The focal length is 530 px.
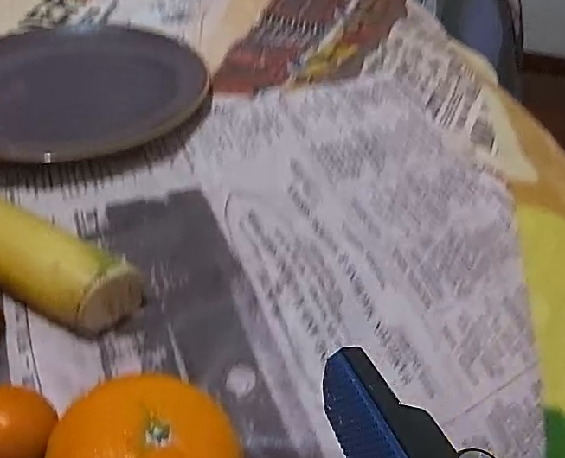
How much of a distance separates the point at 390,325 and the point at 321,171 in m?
0.11

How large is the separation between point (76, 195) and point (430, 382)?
0.20 meters

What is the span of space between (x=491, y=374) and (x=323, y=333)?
0.265ft

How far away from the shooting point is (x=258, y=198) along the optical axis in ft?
0.94

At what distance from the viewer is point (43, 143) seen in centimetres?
28.2

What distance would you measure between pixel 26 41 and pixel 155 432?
1.119 ft

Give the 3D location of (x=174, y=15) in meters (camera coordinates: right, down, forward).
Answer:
(-0.088, -0.188, 0.437)

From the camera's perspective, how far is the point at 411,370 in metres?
0.22

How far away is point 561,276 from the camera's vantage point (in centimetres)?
28.0

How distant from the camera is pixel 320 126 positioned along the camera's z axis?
0.33 meters

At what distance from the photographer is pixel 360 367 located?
0.11 m

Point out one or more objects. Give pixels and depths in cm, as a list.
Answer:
- small mandarin (14, 426): 15.5 cm

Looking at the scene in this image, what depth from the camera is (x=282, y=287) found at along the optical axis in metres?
0.24

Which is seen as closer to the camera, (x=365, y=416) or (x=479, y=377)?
(x=365, y=416)

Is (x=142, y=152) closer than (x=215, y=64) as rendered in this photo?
Yes

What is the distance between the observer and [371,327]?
23.4 cm

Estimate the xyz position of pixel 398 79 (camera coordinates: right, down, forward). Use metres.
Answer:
(0.090, -0.109, 0.382)

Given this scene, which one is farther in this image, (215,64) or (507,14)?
(507,14)
